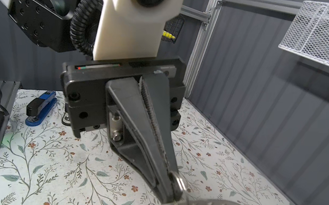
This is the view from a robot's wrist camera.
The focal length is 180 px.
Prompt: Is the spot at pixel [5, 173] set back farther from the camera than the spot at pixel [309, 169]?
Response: No

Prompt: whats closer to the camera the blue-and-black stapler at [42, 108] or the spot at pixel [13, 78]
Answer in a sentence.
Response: For the blue-and-black stapler at [42, 108] versus the spot at pixel [13, 78], closer to the camera is the blue-and-black stapler at [42, 108].

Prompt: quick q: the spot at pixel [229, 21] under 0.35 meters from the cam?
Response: No

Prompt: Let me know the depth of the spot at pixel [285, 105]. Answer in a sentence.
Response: The spot at pixel [285, 105] lies at roughly 0.585 meters from the camera.

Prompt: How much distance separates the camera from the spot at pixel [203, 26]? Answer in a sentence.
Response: Seen from the camera, the spot at pixel [203, 26] lies at a depth of 0.866 meters.

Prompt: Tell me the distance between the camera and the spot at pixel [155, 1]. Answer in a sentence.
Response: The distance from the camera to the spot at pixel [155, 1] is 0.099 meters.

